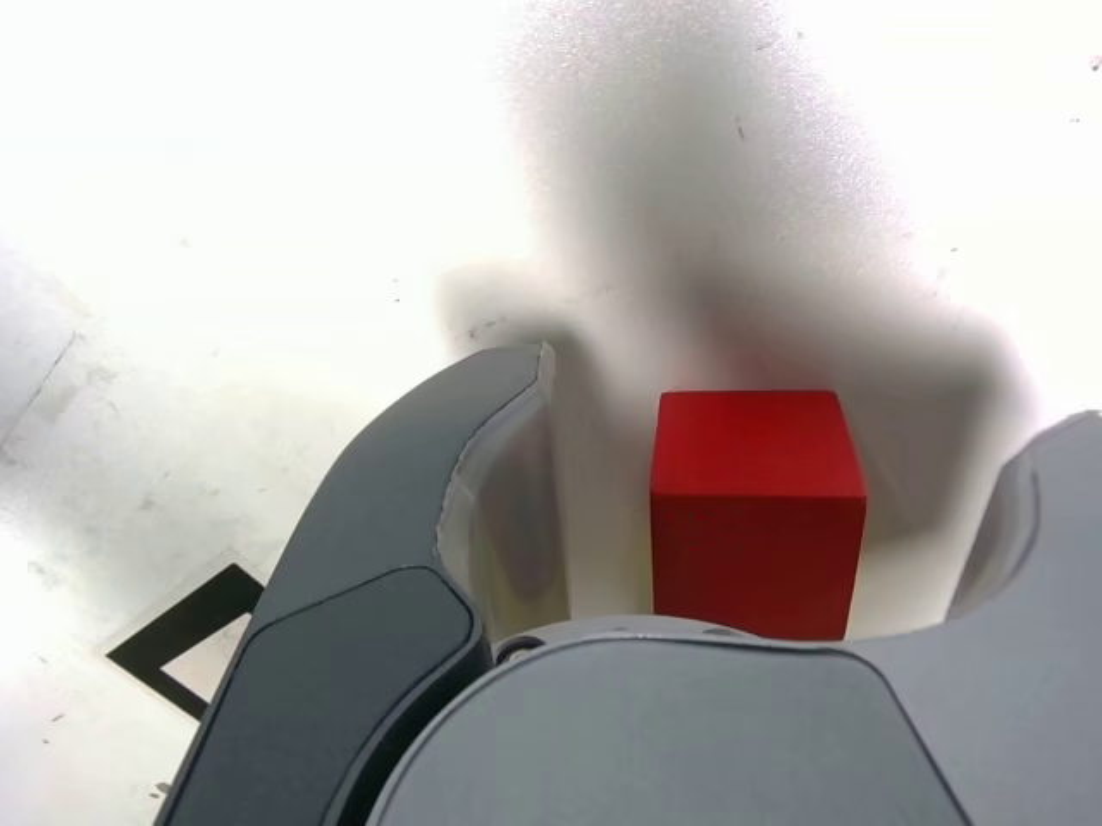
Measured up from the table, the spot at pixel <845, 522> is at 38 millimetres.
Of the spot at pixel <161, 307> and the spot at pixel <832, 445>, the spot at pixel <161, 307> is lower.
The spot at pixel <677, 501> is 39 millimetres above the table.
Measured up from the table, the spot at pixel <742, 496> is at 38 millimetres.
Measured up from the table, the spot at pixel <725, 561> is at 41 millimetres.
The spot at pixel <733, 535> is 40 millimetres above the table.
